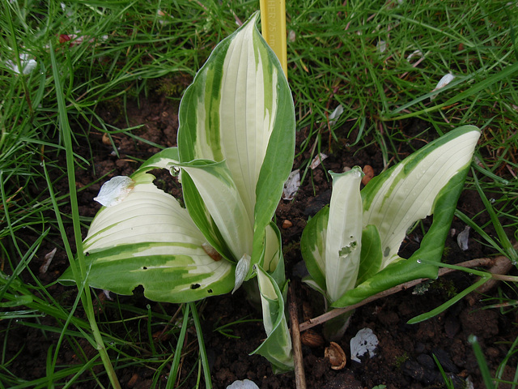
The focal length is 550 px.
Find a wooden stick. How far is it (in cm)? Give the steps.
Position in the image: (394, 291)
Edge pixels: (299, 327), (503, 255)
Size in the image = √((503 - 299)² + (327 - 255)²) = 216 px
True size ≈ 11.0 cm
Depth = focal length · true size / size in the image = 550 · 11.0 / 216 = 28.0 cm
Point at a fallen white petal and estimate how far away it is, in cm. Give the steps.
Position in the image: (114, 190)
Edge pixels: (97, 202), (131, 179)
Size in the image = √((131 - 97)² + (202 - 179)²) = 41 px
True size ≈ 2.2 cm
Depth = focal length · true size / size in the image = 550 · 2.2 / 41 = 29.5 cm
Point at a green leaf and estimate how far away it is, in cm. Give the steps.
Position in the image: (241, 123)
Edge pixels: (234, 33), (256, 262)
Size in the image = √((256 - 234)² + (262 - 33)²) = 230 px
True size ≈ 11.4 cm
Depth = focal length · true size / size in the image = 550 · 11.4 / 230 = 27.3 cm
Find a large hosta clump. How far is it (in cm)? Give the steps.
Position in the image: (214, 194)
Edge pixels: (173, 301), (256, 14)
Size in the image = √((256 - 173)² + (301 - 14)²) = 299 px
True size ≈ 14.8 cm
Depth = focal length · true size / size in the image = 550 · 14.8 / 299 = 27.2 cm
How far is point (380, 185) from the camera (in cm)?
26.9
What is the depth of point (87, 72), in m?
0.406
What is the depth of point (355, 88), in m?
0.386
